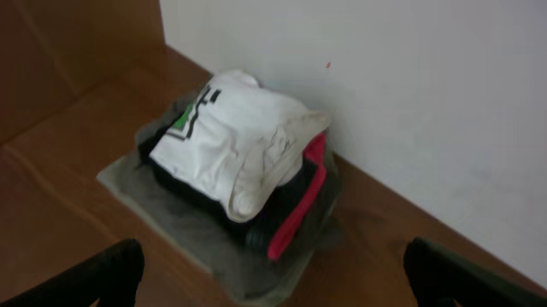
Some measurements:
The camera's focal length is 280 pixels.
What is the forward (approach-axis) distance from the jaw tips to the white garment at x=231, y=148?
10.8 inches
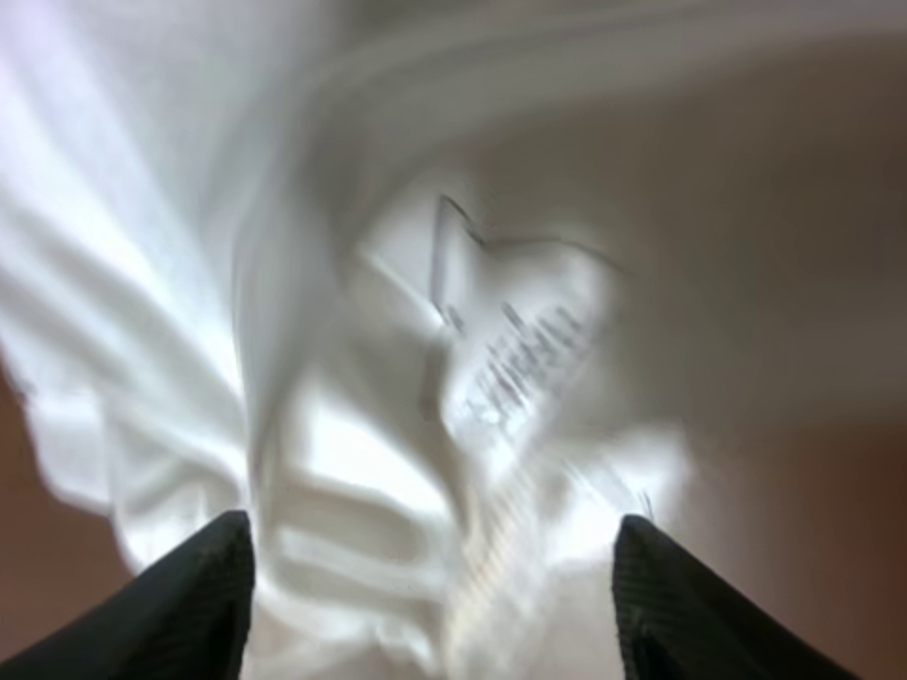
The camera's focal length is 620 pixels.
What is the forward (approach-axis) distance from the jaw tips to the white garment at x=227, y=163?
3.7 inches
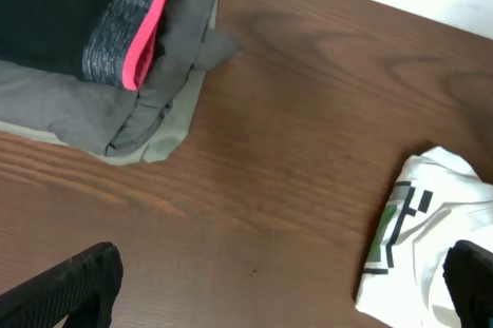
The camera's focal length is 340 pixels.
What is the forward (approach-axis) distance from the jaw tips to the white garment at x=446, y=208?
8.4 inches
